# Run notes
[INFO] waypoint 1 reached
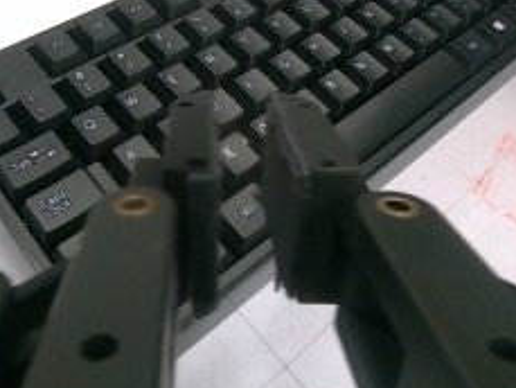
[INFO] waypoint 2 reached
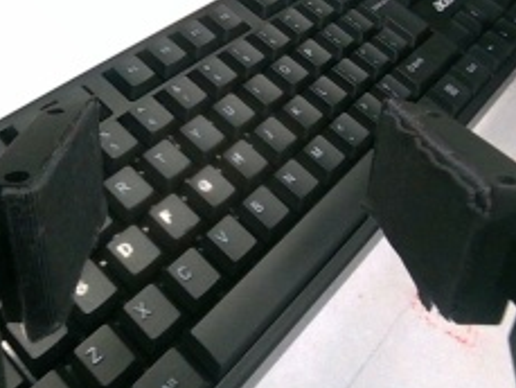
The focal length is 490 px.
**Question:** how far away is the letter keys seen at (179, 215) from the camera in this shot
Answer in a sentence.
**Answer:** Seen from the camera, the letter keys seen at (179, 215) lie at a depth of 6.7 inches.

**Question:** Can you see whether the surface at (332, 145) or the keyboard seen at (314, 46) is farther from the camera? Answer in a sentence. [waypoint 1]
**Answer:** Looking at the surface at (332, 145) and the keyboard seen at (314, 46), the one further back is the keyboard seen at (314, 46).

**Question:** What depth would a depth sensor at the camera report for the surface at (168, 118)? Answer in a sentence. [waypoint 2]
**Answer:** The range from the camera to the surface at (168, 118) is 7.4 inches.

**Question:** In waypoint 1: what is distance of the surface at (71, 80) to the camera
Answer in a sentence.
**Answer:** The surface at (71, 80) has a depth from the camera of 6.8 inches.

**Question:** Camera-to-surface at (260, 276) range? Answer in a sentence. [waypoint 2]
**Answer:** Measured from the camera, the surface at (260, 276) is 6.6 inches away.

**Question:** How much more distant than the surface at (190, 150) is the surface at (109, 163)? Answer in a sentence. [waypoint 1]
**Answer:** From the camera, the surface at (109, 163) is more distant than the surface at (190, 150) by 3.2 inches.

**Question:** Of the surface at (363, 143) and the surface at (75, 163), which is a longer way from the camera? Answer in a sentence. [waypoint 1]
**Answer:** Of the surface at (363, 143) and the surface at (75, 163), the camera is farther from the surface at (363, 143).

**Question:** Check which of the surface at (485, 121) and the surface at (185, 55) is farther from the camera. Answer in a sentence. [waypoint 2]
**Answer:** Seen from the camera, of the surface at (485, 121) and the surface at (185, 55) the further one is the surface at (485, 121).

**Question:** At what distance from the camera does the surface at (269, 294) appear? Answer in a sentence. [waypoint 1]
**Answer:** The surface at (269, 294) appears at a camera distance of 6.6 inches.

